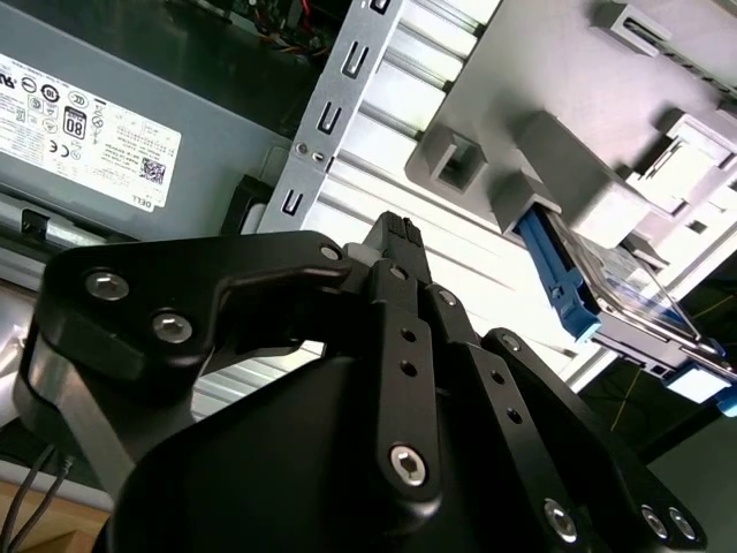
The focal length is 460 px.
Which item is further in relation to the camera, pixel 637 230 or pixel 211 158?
pixel 637 230

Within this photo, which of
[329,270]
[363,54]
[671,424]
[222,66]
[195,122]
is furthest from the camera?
[671,424]

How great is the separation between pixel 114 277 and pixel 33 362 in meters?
0.02

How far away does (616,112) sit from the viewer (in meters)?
0.32

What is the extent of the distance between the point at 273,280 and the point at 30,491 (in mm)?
939

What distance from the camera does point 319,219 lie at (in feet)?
1.25

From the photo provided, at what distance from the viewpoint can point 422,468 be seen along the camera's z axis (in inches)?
2.56

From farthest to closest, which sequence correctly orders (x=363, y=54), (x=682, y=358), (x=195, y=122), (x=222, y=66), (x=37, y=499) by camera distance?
(x=37, y=499)
(x=222, y=66)
(x=682, y=358)
(x=195, y=122)
(x=363, y=54)

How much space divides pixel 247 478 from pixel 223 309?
0.120ft

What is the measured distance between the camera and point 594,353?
44.9 centimetres

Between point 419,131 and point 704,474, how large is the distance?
1.90 meters

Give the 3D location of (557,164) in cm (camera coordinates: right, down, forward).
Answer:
(11.2, -6.4, 26.5)

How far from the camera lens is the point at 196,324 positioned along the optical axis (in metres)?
0.07

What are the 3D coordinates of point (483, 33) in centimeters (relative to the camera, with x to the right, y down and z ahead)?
(7.7, -15.9, 29.9)

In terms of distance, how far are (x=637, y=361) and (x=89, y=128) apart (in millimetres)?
291

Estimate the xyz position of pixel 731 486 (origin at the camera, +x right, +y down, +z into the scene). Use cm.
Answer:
(121.7, 70.9, 150.5)

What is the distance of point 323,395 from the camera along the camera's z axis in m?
0.08

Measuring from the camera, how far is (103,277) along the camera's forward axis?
7.4 cm

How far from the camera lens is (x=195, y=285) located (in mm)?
83

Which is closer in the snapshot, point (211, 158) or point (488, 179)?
point (211, 158)

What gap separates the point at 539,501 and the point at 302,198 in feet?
0.47

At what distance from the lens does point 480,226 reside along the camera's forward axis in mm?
381

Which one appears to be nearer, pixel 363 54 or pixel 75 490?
pixel 363 54
